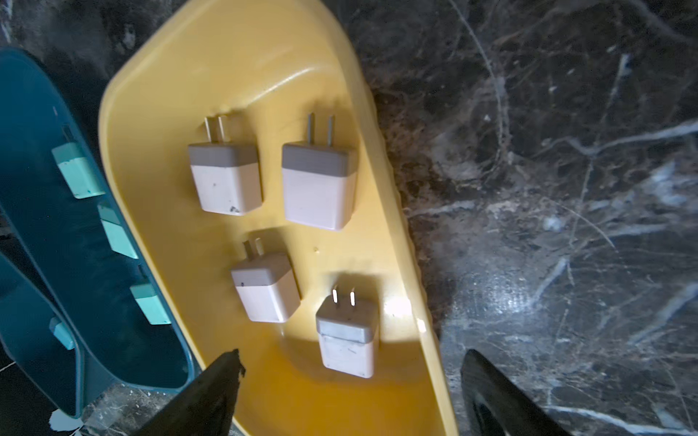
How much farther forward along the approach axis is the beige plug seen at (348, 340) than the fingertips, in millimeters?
55
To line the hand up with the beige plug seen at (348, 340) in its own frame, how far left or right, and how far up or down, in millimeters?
1 right, 56 down
